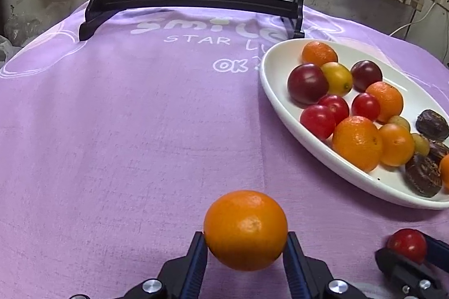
the on-screen vertical direction for getting the white plate @ (278, 57) to the tomatoe @ (364, 105) is down
Left/right direction to push the white plate @ (278, 57) to the tomatoe @ (364, 105): right.
Horizontal move in the image needed to bring the white plate @ (278, 57) to the red tomato @ (410, 243): right.
